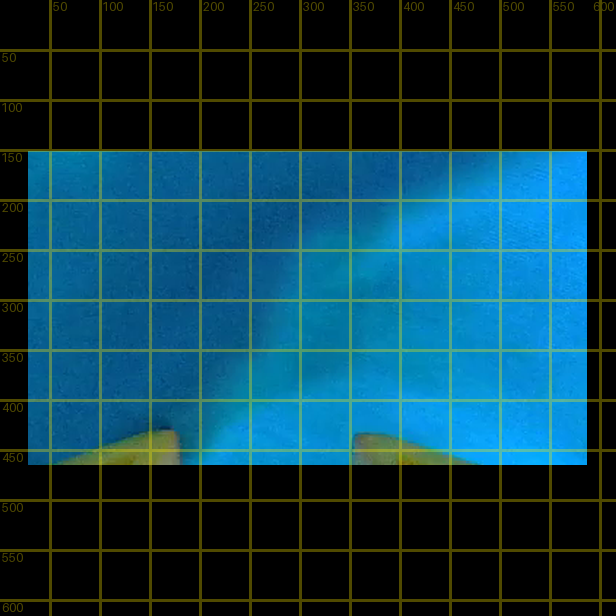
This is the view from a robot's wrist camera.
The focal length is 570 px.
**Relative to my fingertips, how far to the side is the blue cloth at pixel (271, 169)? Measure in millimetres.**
1 millimeter right

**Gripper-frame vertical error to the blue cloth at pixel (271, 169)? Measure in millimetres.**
40 millimeters up

